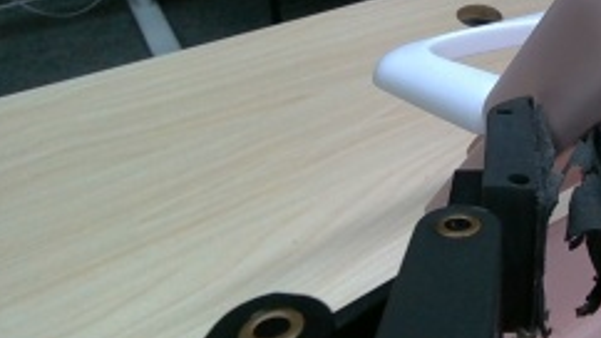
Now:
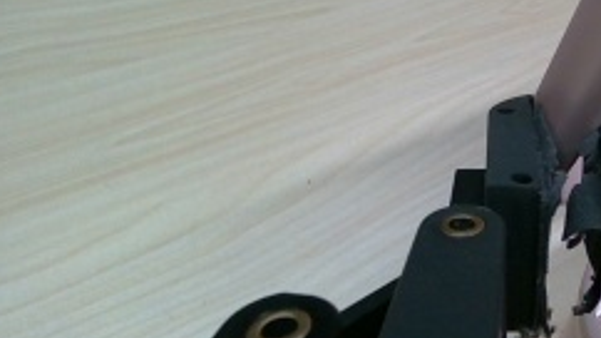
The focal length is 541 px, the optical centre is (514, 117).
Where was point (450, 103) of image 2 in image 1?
[410, 168]
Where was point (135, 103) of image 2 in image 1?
[152, 187]
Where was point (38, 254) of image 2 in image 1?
[85, 314]
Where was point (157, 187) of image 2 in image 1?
[174, 255]
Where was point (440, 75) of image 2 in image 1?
[402, 145]
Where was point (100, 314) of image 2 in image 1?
out of view
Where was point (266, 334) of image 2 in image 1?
on the gripper
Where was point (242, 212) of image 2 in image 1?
[242, 270]
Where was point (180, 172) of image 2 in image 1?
[191, 242]
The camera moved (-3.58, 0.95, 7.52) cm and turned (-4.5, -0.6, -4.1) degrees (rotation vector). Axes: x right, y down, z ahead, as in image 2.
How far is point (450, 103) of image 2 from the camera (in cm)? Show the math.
Match in image 1: (410, 168)
Lens distortion: small
With the camera's turn undone = (410, 168) rotated by (4.5, 0.6, 4.1) degrees = (414, 118)
Shift in x = 414 - 450 = -36 px
Pixels from centre = 414 - 514 = -100 px
Depth = (focal length * move right - pixels from centre * move ahead) / shift = (541 * (-3.58) - (-100) * 7.52) / (-36) = (-1936.78 - (-752)) / (-36) = -1184.78 / (-36) = 32.9 cm
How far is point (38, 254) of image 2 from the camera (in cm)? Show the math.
Match in image 1: (85, 314)
Lens distortion: small
With the camera's turn undone = (85, 314) rotated by (4.5, 0.6, 4.1) degrees = (93, 236)
Shift in x = 93 - 38 = 55 px
Pixels from centre = 93 - 514 = -421 px
Depth = (focal length * move right - pixels from centre * move ahead) / shift = (541 * (-3.58) - (-421) * 7.52) / 55 = (-1936.78 - (-3165.92)) / 55 = 1229.14 / 55 = 22.3 cm
